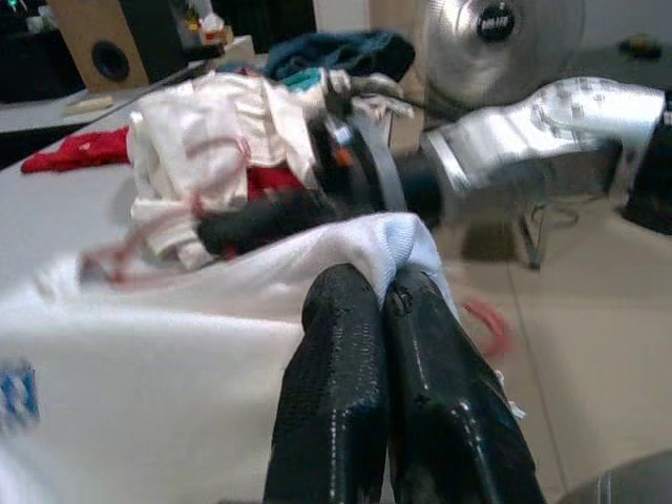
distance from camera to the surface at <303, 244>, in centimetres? ~11.1 centimetres
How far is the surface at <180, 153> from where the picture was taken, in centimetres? ~48.3 centimetres
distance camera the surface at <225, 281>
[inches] ~5.0 inches
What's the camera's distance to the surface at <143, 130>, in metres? ~0.497 metres
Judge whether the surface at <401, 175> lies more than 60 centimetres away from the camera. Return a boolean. false
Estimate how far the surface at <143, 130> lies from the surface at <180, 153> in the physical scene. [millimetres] ~59 millimetres
